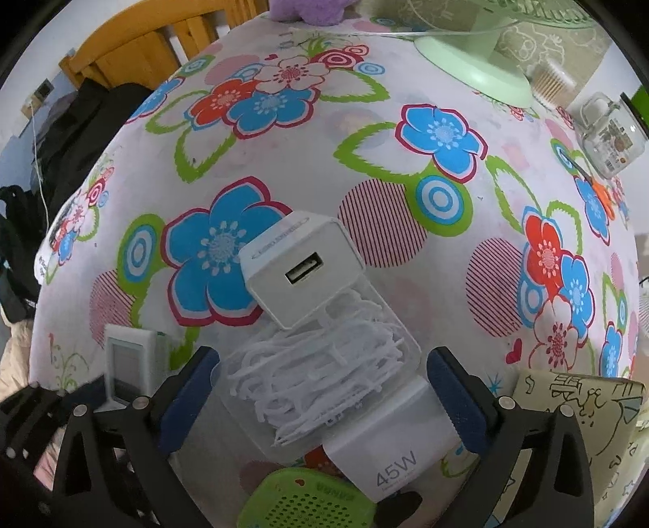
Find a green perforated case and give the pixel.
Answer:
[304, 504]

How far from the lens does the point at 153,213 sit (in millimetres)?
145

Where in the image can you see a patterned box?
[583,422]

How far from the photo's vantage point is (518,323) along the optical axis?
12.4 centimetres

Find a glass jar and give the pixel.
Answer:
(609, 137)

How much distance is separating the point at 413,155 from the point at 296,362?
15.0cm

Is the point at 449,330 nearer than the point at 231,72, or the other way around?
the point at 449,330

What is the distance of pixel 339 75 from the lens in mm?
174

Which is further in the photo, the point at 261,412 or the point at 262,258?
the point at 261,412

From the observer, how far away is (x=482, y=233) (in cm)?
13.7

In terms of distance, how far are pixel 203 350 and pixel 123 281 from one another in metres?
0.097

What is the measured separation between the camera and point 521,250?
0.442 feet

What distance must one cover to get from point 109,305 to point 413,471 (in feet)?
0.702

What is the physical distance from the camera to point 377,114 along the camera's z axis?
160mm

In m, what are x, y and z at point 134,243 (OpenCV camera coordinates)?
(-0.134, -0.025, 0.140)

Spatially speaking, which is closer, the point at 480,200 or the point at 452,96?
the point at 480,200

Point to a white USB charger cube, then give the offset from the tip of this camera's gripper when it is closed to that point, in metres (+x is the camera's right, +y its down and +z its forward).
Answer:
(298,266), offset (-0.009, -0.040, -0.047)

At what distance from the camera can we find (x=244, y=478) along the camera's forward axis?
0.108 metres

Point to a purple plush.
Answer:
(308,10)

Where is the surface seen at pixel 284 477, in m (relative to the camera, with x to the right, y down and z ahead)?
(-0.021, 0.108, 0.102)

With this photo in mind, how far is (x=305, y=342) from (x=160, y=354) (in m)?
0.085

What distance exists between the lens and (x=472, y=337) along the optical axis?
124mm
